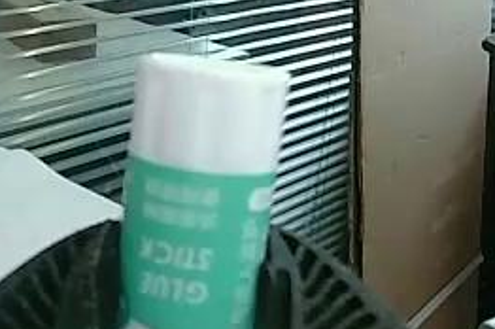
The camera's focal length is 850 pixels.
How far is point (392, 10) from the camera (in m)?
1.142
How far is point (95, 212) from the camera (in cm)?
66.6
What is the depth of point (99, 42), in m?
0.915
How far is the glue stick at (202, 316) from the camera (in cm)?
12.9
